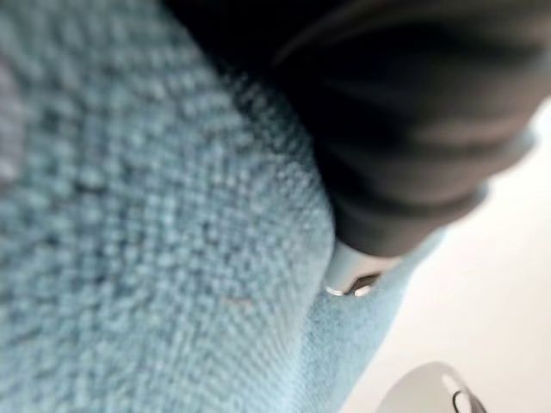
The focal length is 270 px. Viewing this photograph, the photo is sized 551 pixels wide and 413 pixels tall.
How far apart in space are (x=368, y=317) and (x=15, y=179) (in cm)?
12.6

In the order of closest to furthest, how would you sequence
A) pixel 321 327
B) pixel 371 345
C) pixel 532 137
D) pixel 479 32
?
1. pixel 479 32
2. pixel 532 137
3. pixel 321 327
4. pixel 371 345

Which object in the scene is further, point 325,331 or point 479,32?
point 325,331

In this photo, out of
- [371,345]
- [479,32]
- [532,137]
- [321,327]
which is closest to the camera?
[479,32]

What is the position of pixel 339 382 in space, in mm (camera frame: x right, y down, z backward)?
(27, 74, -124)

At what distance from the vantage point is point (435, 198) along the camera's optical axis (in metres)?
0.071

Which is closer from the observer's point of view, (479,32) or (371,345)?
(479,32)

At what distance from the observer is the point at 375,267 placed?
3.64 inches

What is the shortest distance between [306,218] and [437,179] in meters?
0.033

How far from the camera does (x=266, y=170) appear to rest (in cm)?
6.2

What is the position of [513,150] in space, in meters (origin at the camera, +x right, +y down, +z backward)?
(0.056, -0.017, -0.064)

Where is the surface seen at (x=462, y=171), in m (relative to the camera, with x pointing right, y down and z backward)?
(0.043, -0.012, -0.065)

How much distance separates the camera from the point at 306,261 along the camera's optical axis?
0.239 feet

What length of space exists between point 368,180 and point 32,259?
0.226 feet

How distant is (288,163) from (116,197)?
3.6cm

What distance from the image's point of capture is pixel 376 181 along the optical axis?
6.7 cm

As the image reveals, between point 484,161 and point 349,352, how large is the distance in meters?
0.097

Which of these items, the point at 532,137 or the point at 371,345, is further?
the point at 371,345

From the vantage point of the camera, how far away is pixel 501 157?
0.065 m

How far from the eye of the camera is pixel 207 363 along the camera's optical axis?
6.4 centimetres

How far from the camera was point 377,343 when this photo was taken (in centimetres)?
14.7

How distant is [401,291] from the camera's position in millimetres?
136
